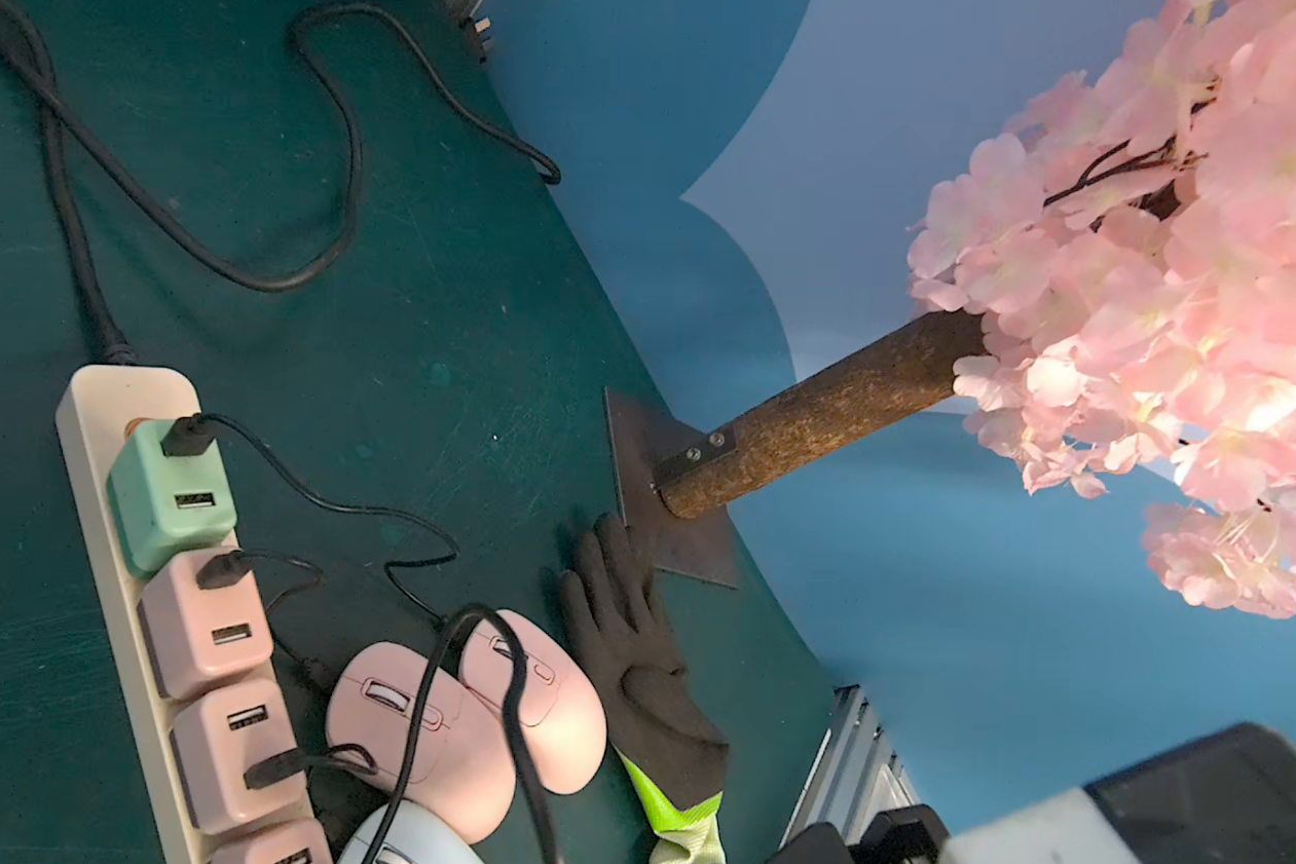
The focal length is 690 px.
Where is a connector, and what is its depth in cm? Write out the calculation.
Location: (169, 490)
Edges: (148, 420), (185, 549)
Apparent span = √((185 - 148)² + (549 - 420)²) = 134 px
Actual span ≈ 4.2 cm
Depth = focal length · actual span / apparent span = 690 · 4.2 / 134 = 21.6 cm
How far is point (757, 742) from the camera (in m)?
0.530
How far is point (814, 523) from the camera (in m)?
0.619
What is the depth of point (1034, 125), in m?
0.376
